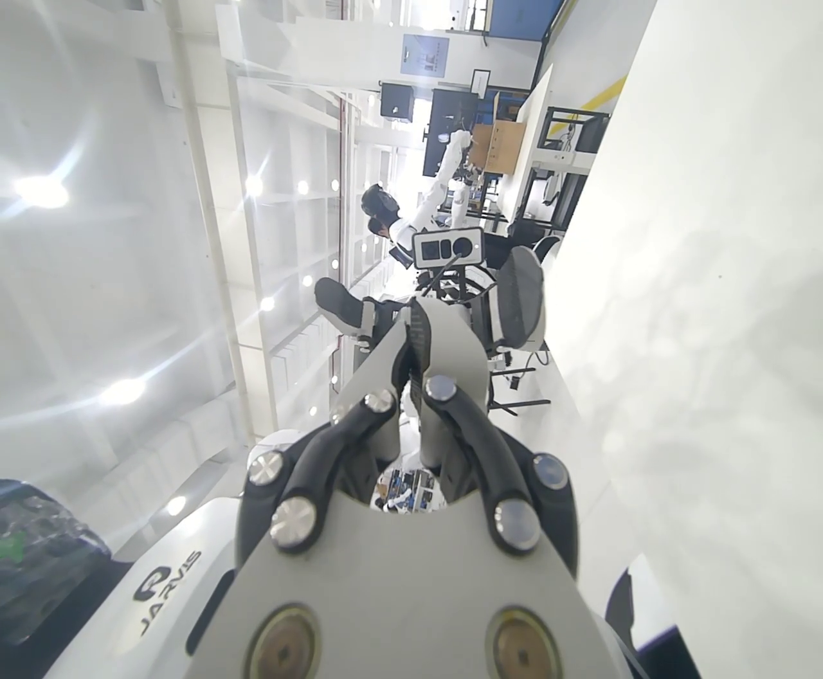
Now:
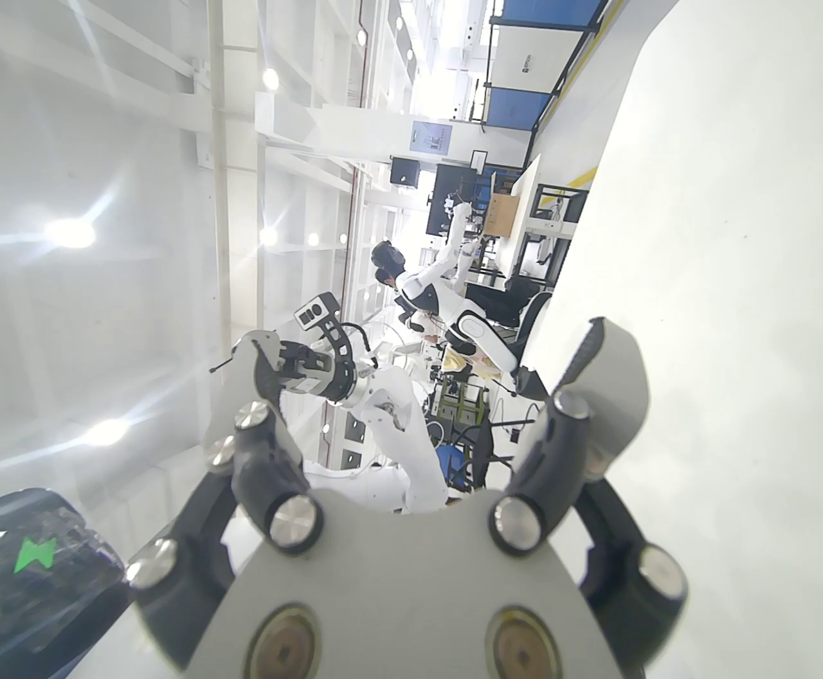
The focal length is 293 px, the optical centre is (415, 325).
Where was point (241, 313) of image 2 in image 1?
[236, 271]
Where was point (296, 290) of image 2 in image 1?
[290, 244]
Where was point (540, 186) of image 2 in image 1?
[550, 110]
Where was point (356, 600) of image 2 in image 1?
on the gripper
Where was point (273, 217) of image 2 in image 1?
[256, 163]
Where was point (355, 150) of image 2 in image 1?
[339, 76]
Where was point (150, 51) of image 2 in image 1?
out of view
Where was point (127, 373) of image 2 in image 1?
[132, 337]
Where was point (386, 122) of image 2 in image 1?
[373, 37]
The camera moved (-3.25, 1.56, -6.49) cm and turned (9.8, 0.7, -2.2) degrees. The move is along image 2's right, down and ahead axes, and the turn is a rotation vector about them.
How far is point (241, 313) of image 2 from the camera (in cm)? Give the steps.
In image 1: (236, 271)
Lens distortion: small
Corrected for the turn = (236, 271) rotated by (-9.8, -0.7, 2.2) degrees = (236, 315)
Disparity in x = 236 - 241 = -5 px, too small to triangulate
Estimated depth ~ 426.8 cm
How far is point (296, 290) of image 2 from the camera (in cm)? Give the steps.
In image 1: (290, 244)
Lens distortion: small
Corrected for the turn = (290, 244) rotated by (-9.8, -0.7, 2.2) degrees = (292, 291)
Disparity in x = 292 - 296 = -4 px, too small to triangulate
Estimated depth ~ 505.0 cm
